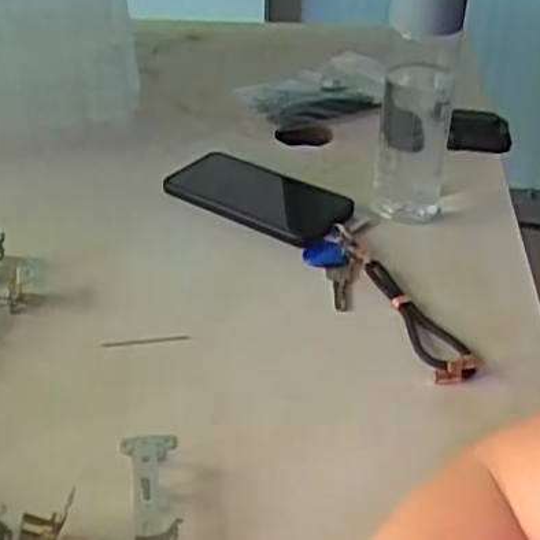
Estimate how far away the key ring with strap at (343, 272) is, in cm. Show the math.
Opposite edges: (313, 242), (455, 383)
Actual size across the line of sight ≈ 15.0 cm
Apparent size = √((455 − 313)² + (383 − 242)²) = 200 px
Focal length ≈ 820 px
Distance = focal length × actual size / apparent size = 820 × 15.0 / 200 = 61.5 cm
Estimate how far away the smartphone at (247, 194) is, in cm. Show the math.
Opposite edges: (171, 173), (332, 230)
Actual size across the line of sight ≈ 15.2 cm
Apparent size = √((332 − 171)² + (230 − 173)²) = 171 px
Distance = focal length × actual size / apparent size = 820 × 15.2 / 171 = 72.9 cm
